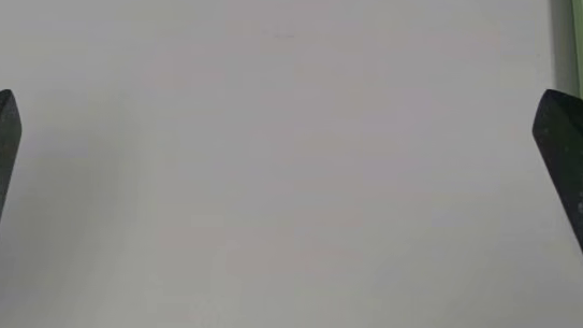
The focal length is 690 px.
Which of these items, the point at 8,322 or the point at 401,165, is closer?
the point at 8,322

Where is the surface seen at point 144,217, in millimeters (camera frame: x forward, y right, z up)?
(285, -61, -22)

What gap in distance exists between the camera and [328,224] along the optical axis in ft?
1.00

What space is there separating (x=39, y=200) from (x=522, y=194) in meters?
0.22

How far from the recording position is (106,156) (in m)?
0.29

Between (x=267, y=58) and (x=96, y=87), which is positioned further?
(x=267, y=58)

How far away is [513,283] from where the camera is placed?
31.7cm

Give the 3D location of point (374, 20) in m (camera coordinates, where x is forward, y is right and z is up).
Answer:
(0.345, 0.040, 0.071)

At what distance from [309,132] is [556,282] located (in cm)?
12.7

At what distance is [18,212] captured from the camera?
0.895ft

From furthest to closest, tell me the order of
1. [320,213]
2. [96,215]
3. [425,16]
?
[425,16] > [320,213] > [96,215]

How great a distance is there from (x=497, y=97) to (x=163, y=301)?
0.19m

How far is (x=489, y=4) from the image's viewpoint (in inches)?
14.42

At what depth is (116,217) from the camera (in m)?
0.28

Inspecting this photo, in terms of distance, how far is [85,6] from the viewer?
0.31 meters

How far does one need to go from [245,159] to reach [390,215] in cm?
6.8

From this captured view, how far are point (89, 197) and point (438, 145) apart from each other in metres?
0.16

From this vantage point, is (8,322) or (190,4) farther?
(190,4)

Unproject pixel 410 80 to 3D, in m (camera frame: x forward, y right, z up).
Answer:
(0.339, 0.056, 0.040)

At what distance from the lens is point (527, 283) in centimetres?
31.9

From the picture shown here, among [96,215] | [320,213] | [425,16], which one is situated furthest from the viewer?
[425,16]

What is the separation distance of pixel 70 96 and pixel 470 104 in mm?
188

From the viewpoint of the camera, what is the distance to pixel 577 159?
0.383 feet
